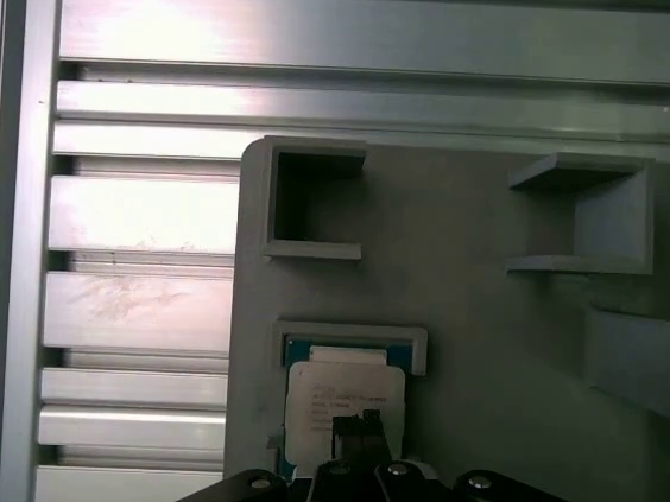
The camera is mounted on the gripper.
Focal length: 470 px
Input: Estimate depth: the grey holder at (x=613, y=222). Use inches.
Output: 6.5
Input: What's the distance from my viewpoint to the spot at pixel (x=392, y=480), in inches?
Output: 4.4
Input: How far is the chip at (x=345, y=392) from where the picture was taken, in inches?
Output: 6.7
Input: how much farther is the spot at pixel (x=247, y=354) compared to the spot at pixel (x=662, y=388)
Use inches.
Output: 1.5
Input: Straight-line distance, the grey holder at (x=613, y=222) to the spot at pixel (x=406, y=350), in inches?
Output: 3.4
Input: Guess how far the spot at pixel (x=399, y=115) is from the lens. Use inches.
Output: 7.8
Input: distance camera the spot at pixel (x=406, y=350)
Use inches.
Output: 6.9
